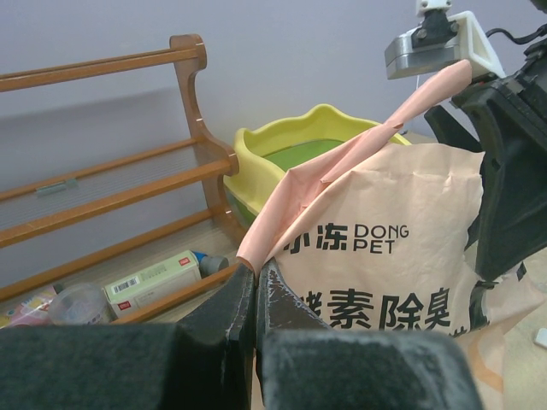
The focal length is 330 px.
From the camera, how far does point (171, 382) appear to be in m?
0.032

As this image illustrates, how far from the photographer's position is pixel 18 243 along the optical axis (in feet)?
1.499

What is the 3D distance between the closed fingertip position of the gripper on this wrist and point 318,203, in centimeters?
3.7

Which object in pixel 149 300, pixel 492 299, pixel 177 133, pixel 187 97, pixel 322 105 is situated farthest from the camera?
pixel 322 105

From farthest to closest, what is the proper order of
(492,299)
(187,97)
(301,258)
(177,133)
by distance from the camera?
(177,133) → (187,97) → (492,299) → (301,258)

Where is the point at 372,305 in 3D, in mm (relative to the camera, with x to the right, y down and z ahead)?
(49, 50, 171)

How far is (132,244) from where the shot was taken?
0.542m

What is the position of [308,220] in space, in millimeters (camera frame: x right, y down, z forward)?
(14, 6, 149)

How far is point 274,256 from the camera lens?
13.8 cm

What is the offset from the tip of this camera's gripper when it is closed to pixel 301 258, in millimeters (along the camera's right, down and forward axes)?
(19, -2, 6)

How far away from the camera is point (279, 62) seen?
616 mm

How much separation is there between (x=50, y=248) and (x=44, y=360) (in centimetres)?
55.2

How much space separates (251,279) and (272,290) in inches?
0.50

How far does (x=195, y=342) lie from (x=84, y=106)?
1.678 feet

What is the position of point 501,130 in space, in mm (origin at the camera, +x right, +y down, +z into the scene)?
(131, -46, 193)

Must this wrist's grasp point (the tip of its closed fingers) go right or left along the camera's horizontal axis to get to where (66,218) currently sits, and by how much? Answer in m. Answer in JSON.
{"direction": "left", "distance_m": 0.219}

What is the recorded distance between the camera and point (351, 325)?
171 mm

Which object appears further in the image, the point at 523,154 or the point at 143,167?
the point at 143,167

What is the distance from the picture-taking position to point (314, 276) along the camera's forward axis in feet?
0.526

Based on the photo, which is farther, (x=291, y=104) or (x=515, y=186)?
(x=291, y=104)

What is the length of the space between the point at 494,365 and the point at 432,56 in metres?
0.223

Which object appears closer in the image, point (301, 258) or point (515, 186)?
point (301, 258)

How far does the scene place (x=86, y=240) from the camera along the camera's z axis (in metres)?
0.516

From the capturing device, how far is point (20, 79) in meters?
0.321

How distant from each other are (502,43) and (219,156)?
0.654 m

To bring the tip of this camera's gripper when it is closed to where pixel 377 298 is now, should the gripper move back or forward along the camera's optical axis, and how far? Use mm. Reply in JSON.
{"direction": "forward", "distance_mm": 23}
